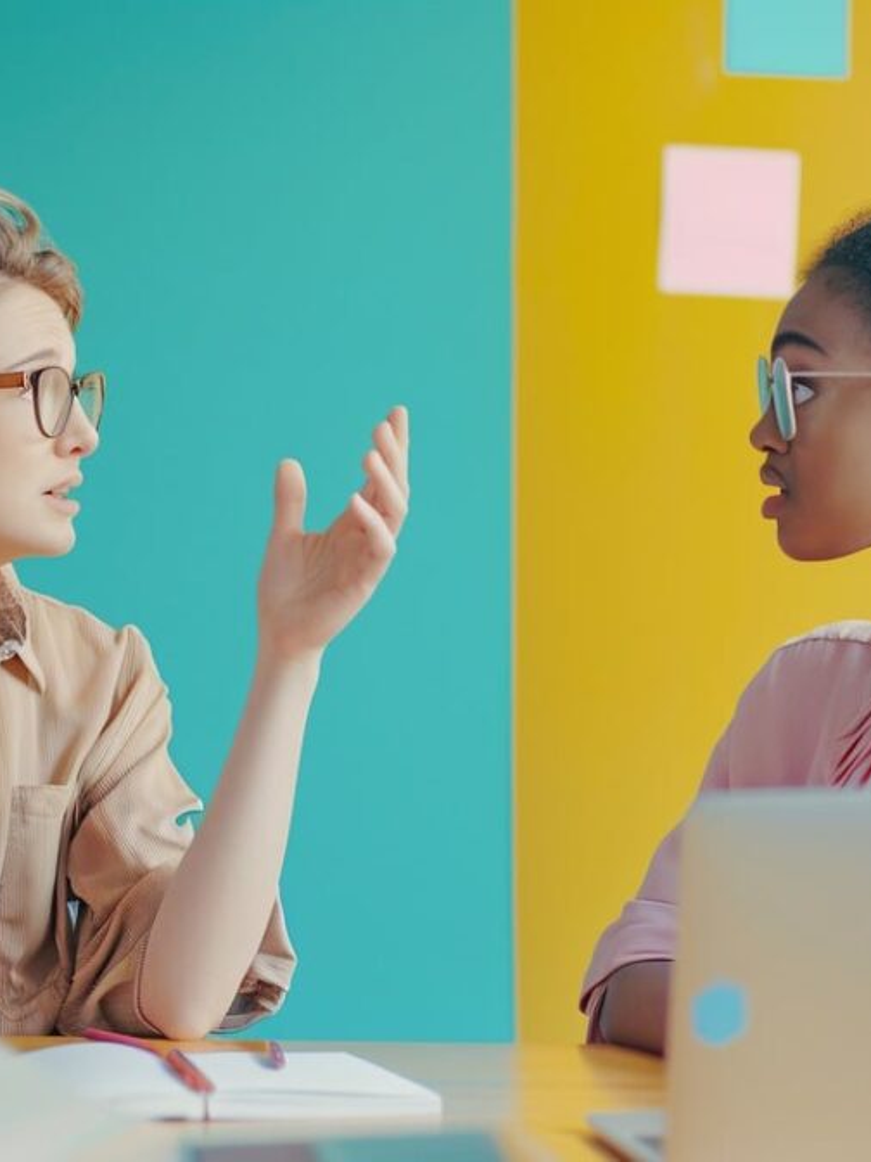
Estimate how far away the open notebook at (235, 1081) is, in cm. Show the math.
Edge pixels: (56, 1078), (439, 1094)
Actual size ≈ 24.9 cm
Apparent size = √((439 - 56)² + (1094 - 1078)²) = 383 px
Focal length ≈ 1930 px
Distance from the camera = focal length × actual size / apparent size = 1930 × 24.9 / 383 = 125.5 cm
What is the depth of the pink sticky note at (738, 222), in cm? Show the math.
Edge pixels: (728, 146), (728, 297)
Actual size ≈ 23.7 cm
Apparent size = 297 - 146 = 151 px
Distance from the camera = focal length × actual size / apparent size = 1930 × 23.7 / 151 = 302.9 cm
